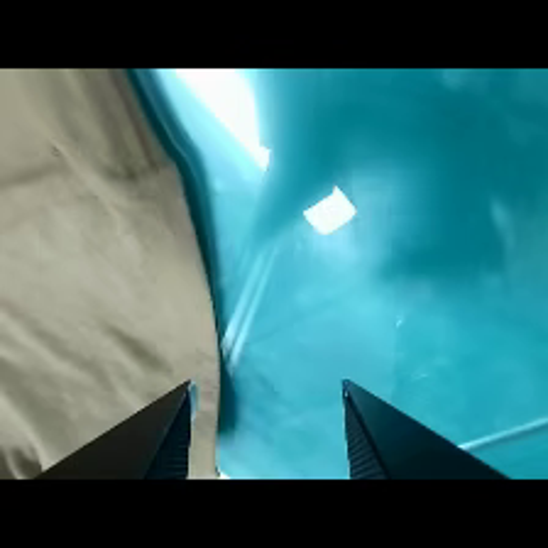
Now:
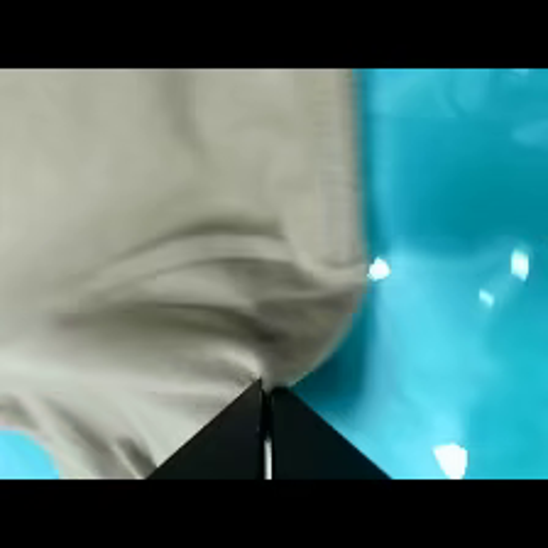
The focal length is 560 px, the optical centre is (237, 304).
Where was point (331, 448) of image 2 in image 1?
on the gripper
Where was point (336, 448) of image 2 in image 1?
on the gripper
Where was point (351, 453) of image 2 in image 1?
on the gripper
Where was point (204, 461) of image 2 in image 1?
on the gripper
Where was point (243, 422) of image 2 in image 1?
on the gripper
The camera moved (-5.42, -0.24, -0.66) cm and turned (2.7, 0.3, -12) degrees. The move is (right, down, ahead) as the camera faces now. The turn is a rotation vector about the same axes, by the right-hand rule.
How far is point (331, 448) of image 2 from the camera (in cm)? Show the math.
Match in image 1: it moves with the camera, so can't triangulate
Estimated depth: about 11.8 cm
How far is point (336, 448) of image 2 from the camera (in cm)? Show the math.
Match in image 1: it moves with the camera, so can't triangulate
Estimated depth: about 11.8 cm
